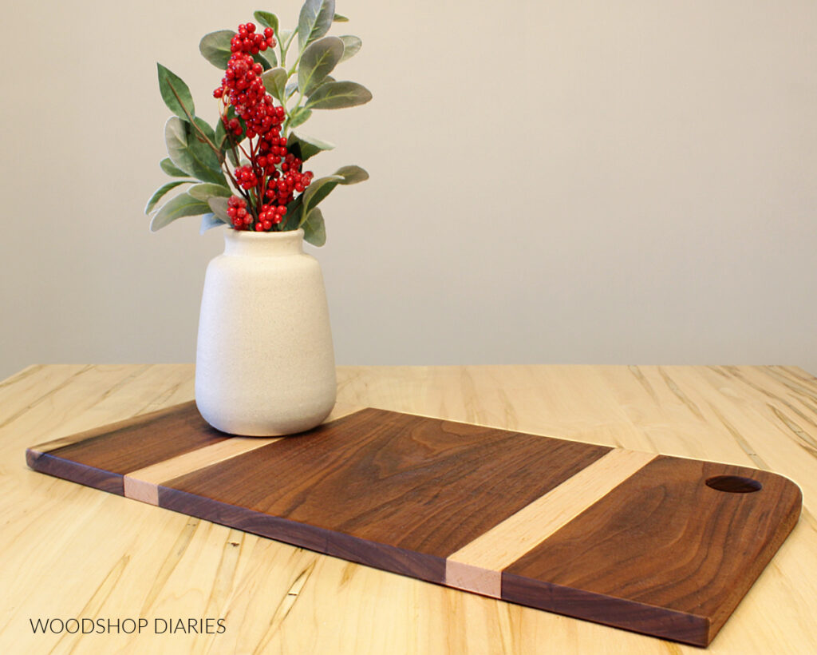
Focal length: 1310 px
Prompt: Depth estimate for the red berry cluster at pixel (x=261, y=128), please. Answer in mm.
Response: 1140 mm

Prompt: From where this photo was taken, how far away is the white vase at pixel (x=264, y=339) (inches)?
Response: 45.4 in

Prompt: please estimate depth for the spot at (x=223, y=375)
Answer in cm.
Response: 116.0 cm

